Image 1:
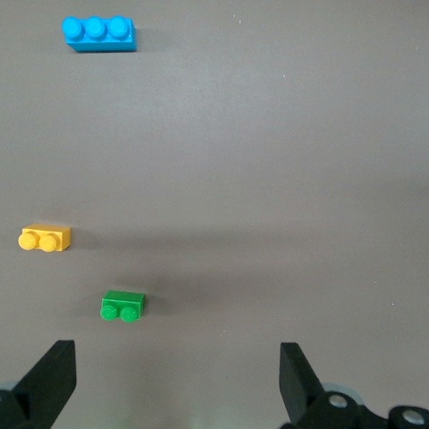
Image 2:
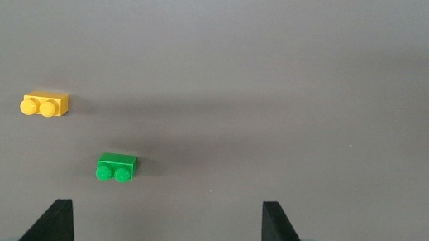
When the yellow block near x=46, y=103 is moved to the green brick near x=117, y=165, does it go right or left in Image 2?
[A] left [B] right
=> B
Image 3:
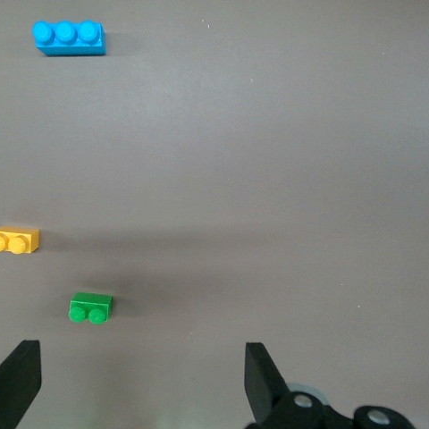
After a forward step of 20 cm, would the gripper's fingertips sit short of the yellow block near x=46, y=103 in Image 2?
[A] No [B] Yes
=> B
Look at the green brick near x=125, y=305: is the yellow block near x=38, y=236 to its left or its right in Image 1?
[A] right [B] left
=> B
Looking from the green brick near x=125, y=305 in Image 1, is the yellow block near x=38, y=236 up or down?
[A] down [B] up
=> B
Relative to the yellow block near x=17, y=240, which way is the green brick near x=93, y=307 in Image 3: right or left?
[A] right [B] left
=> A
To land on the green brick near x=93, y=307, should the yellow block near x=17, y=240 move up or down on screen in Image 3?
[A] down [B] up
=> A
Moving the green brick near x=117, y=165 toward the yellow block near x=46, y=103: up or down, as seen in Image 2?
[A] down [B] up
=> B
